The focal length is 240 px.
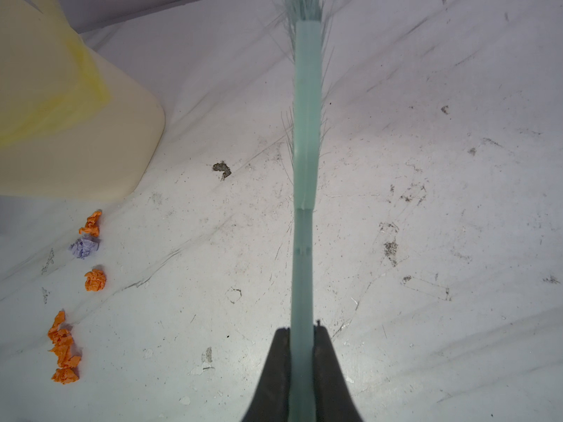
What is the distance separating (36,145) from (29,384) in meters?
0.43

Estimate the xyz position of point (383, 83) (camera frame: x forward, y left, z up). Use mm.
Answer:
(292, -132, 154)

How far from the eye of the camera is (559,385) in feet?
0.71

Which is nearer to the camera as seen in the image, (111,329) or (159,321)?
(159,321)

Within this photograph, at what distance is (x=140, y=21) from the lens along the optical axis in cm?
43.8

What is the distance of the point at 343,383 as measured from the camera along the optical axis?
6.7 centimetres

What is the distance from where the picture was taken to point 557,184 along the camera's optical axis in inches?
8.95

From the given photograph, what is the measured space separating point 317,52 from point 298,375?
10.4 cm

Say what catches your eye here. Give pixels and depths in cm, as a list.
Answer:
- brush (307, 109): 8.4 cm
- table (477, 219): 24.9 cm

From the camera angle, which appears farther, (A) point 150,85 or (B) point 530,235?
(A) point 150,85

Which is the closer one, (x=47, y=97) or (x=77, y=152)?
(x=47, y=97)

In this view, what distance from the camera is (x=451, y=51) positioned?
26.8 centimetres

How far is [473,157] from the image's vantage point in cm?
25.4

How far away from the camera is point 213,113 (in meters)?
0.37

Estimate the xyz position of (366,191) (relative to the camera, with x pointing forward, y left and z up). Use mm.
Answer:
(290, -108, 23)

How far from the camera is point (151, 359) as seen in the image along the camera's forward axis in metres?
0.37

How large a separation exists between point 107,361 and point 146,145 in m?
0.32

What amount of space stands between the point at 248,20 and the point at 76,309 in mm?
524
